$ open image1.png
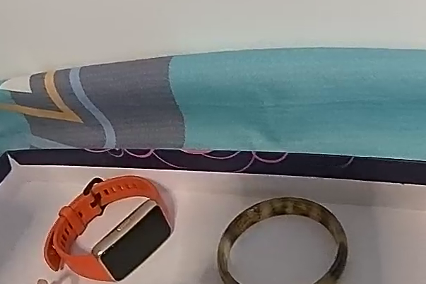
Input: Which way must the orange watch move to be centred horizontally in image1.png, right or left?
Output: right
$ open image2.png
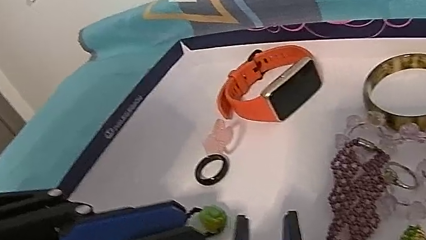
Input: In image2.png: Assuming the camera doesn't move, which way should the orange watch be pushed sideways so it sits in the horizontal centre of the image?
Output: left
